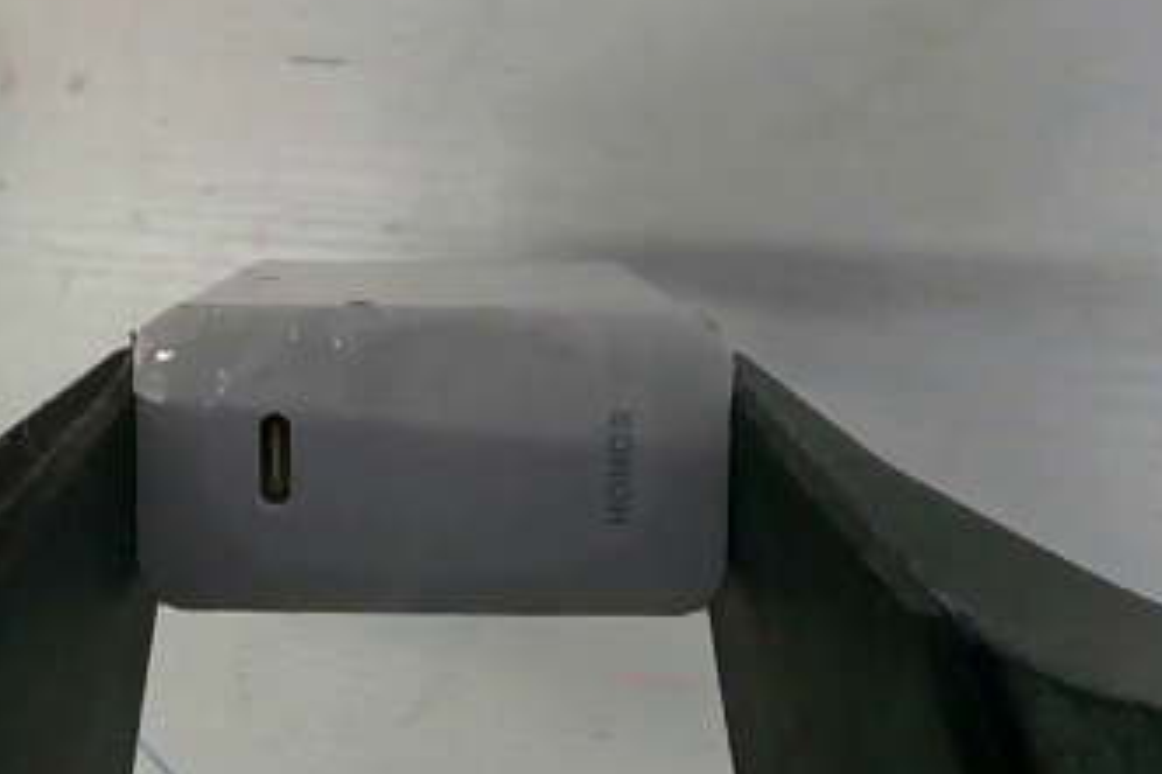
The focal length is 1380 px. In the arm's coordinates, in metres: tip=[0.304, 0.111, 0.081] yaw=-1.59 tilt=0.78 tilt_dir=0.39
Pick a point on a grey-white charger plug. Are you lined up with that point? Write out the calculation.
Grey-white charger plug: at (428, 443)
Spot straight below the gripper: (434, 383)
Offset right in the image: about 0.009 m
Offset up in the image: about 0.002 m
Image right, in the arm's axes = (cos(yaw), sin(yaw)) = (cos(-1.59), sin(-1.59)) = (-0.019, -1.000)
Image up, in the arm's axes = (-sin(yaw), cos(yaw)) = (1.000, -0.019)
Move = offset right * image right + offset up * image up = 0.009 * (-0.019, -1.000) + 0.002 * (1.000, -0.019) = (0.002, -0.009) m
New position = tip + move = (0.304, 0.111) + (0.002, -0.009) = (0.306, 0.102) m
Length of the move = sqrt(0.002^2 + (-0.009)^2) = 0.009 m
Lined up (within 0.02 m)? 0.009 < 0.02, so yes
